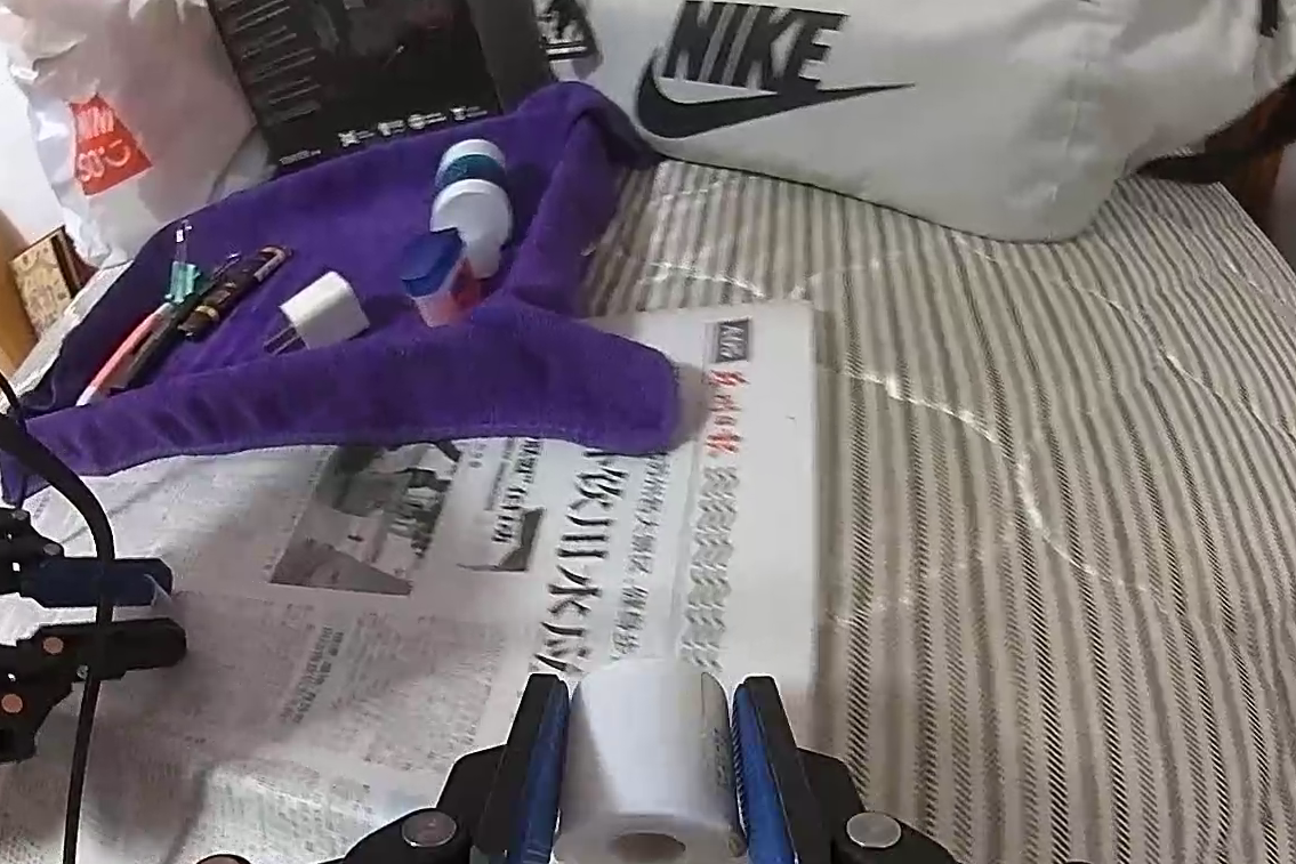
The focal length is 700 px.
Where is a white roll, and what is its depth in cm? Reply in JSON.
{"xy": [646, 784], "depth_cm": 9.5}
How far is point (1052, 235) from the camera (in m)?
0.256
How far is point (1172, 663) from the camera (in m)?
0.145
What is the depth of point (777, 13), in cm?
23.8
